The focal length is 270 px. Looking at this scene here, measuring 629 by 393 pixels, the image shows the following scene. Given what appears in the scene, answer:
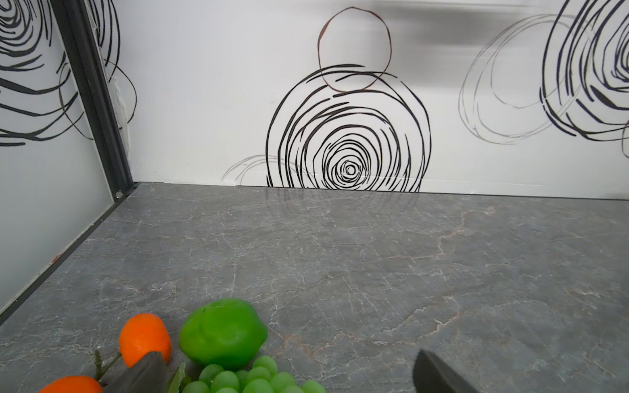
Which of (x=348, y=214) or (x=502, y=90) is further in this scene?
(x=502, y=90)

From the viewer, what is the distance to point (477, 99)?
51.1cm

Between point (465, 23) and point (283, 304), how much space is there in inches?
18.99

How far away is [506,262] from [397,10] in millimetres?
376

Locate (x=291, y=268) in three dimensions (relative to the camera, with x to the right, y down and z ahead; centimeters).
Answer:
(-2.9, 8.1, 31.7)

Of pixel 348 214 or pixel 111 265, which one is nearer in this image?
pixel 111 265

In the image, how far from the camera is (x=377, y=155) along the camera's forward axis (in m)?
0.538

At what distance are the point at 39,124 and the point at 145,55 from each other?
7.34 inches

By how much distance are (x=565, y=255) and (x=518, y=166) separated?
219 millimetres

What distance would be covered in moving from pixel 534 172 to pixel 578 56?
189mm

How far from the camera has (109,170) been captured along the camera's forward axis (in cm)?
45.1

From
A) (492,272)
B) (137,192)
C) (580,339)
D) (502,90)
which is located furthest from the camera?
(502,90)

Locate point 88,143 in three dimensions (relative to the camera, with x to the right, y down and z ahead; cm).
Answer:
(-37.1, -8.0, 41.3)

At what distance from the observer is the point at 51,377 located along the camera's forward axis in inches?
7.36

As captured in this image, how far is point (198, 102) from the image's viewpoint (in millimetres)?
470

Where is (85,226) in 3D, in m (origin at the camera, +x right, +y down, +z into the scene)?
(-0.372, 0.046, 0.404)

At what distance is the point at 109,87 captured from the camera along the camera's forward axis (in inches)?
17.56

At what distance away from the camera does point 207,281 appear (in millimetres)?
286

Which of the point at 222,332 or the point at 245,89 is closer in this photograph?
the point at 222,332

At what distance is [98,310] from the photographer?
23.9 cm

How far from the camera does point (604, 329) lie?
294 mm

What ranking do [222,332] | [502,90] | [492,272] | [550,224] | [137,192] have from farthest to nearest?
[502,90]
[550,224]
[137,192]
[492,272]
[222,332]

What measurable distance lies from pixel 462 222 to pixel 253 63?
0.413 meters
